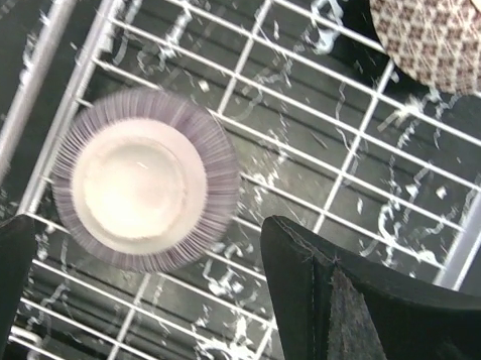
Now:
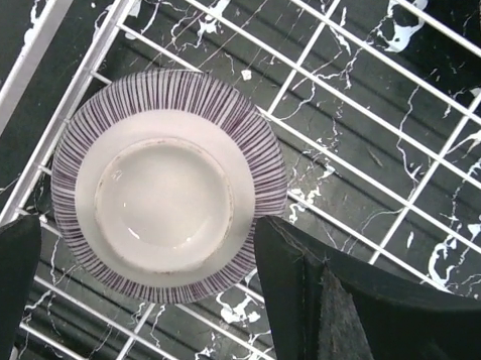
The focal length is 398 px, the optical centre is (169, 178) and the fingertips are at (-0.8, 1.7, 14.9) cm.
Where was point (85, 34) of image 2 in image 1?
[69, 70]
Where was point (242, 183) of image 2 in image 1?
[192, 165]
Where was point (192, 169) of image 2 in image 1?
[153, 159]
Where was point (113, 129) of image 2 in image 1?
[93, 137]
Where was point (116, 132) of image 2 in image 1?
[95, 139]
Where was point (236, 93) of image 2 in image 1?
[185, 100]
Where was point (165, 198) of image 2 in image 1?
[136, 183]
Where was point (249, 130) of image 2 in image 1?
[197, 126]
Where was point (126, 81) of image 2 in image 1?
[100, 101]
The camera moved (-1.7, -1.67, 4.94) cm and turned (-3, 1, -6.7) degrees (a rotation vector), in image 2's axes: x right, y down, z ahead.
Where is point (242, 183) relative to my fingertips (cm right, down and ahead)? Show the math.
Match in image 1: (192, 165)
Lens distortion: small
Without the rotation = (192, 165) rotated by (3, -1, 6.7) degrees = (188, 147)
Parallax in x = 188 - 242 = -54 px
Pixels from centre = 188 - 169 = 19 px
Depth = (focal length · move right - pixels from centre · move ahead) / parallax = (398 · (-1.7) - 19 · 4.94) / (-54) = (-676.6 - 93.86) / (-54) = -770.46 / (-54) = 14.3 cm
Right of the camera = (x - centre x) · depth / focal length = (242 - 169) · 14.3 / 398 = 2.6 cm
Down from the camera = (y - centre y) · depth / focal length = (183 - 178) · 14.3 / 398 = 0.2 cm
From the fingertips = (right, down, depth) - fingertips = (2.6, 0.2, 14.3) - (-0.8, 1.7, 14.9) = (3.4, -1.5, -0.6) cm
Between the fingers? maybe
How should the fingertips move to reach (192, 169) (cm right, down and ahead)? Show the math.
Match in image 1: (153, 159)
Lens distortion: small
Without the rotation = (153, 159) rotated by (3, -1, 6.7) degrees = (150, 136)
Parallax in x = 150 - 192 = -42 px
Pixels from centre = 150 - 169 = -19 px
Depth = (focal length · move right - pixels from centre · move ahead) / parallax = (398 · (-1.7) - (-19) · 4.94) / (-42) = (-676.6 - (-93.86)) / (-42) = -582.74 / (-42) = 13.9 cm
Right of the camera = (x - centre x) · depth / focal length = (192 - 169) · 13.9 / 398 = 0.8 cm
Down from the camera = (y - centre y) · depth / focal length = (169 - 178) · 13.9 / 398 = -0.3 cm
From the fingertips = (right, down, depth) - fingertips = (0.8, -0.3, 13.9) - (-0.8, 1.7, 14.9) = (1.6, -2.0, -1.0) cm
Between the fingers? no
